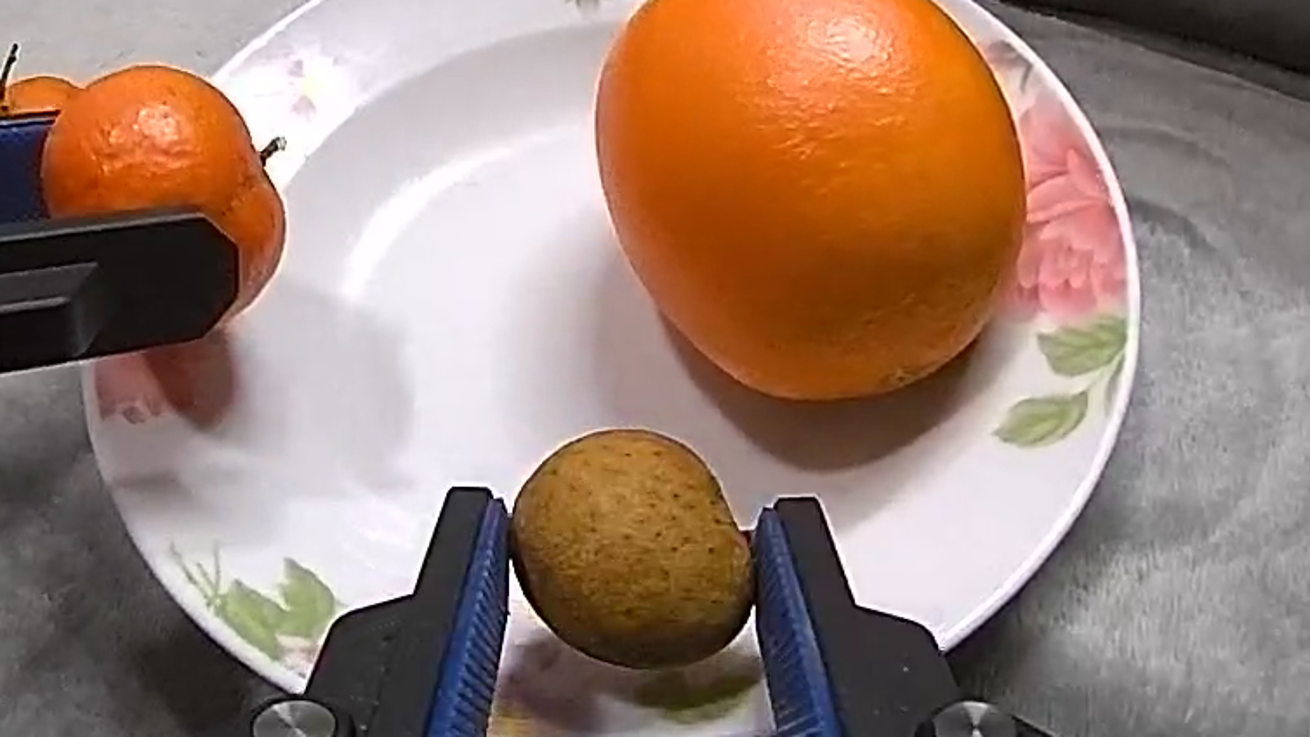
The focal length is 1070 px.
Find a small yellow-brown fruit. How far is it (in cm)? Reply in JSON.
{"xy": [635, 565], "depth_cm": 10.9}
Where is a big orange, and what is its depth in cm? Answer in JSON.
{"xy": [800, 132], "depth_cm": 13.9}
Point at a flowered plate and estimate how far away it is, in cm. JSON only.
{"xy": [452, 313], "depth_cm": 19.5}
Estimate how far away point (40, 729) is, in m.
0.149
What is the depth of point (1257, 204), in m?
0.195
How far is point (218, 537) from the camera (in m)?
0.145
